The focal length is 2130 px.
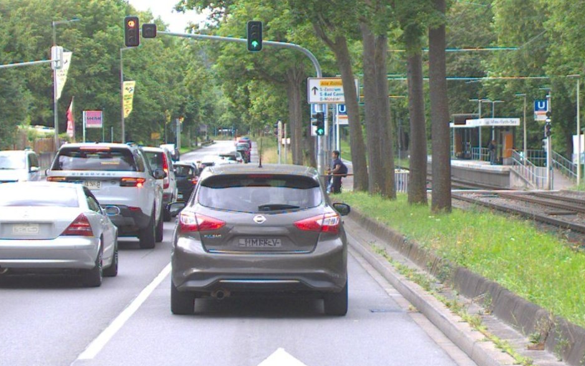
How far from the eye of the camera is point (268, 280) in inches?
792

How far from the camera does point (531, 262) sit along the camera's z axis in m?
23.1

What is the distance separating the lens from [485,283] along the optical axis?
21961 millimetres

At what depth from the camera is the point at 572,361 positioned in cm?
1482

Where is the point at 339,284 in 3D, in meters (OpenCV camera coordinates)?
(0.44, 0.95, 20.24)

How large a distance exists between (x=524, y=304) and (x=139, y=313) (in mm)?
4675

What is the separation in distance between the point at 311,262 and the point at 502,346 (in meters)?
3.78

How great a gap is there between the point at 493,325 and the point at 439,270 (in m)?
9.82

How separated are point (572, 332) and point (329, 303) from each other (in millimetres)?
6489

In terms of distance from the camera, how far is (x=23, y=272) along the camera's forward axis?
84.0 feet

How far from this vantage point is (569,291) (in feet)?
63.3

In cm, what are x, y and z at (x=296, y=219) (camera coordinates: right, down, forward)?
(3, 35, 2027)

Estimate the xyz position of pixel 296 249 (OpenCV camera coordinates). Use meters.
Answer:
(0.04, 0.63, 20.23)

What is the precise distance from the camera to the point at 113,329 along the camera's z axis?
19910 mm

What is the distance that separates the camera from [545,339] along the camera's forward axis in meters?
16.5

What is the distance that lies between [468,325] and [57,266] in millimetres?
7808

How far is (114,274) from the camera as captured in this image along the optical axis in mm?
25900
